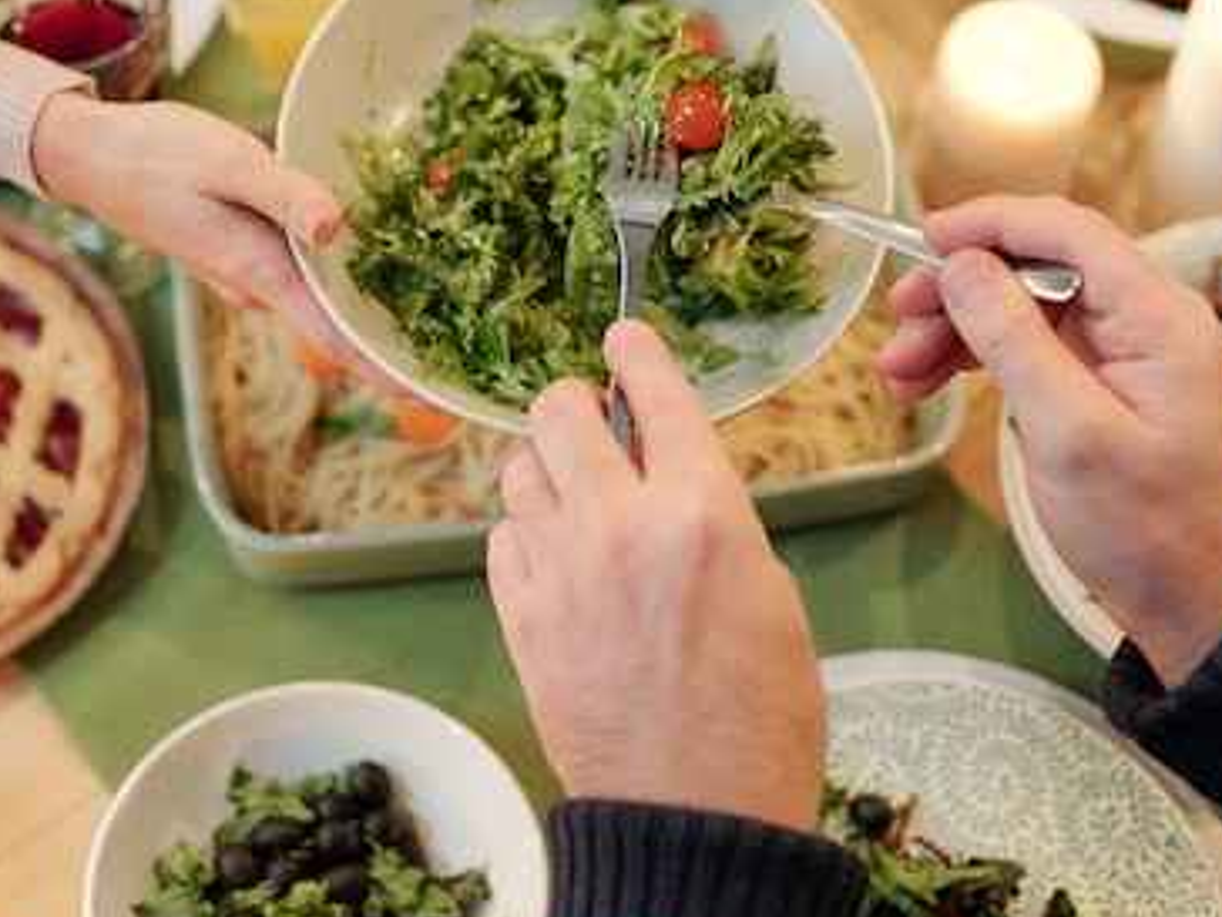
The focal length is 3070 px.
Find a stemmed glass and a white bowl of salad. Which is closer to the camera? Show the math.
Stemmed glass: at (78, 28), depth ≈ 124.2 cm
White bowl of salad: at (528, 142), depth ≈ 112.2 cm
Compare the depths: 112.2 < 124.2
Closer: white bowl of salad
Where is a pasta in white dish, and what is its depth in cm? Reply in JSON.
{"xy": [454, 465], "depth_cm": 124.3}
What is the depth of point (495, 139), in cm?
113.0
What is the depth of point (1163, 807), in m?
1.121
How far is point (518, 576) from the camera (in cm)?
98.2
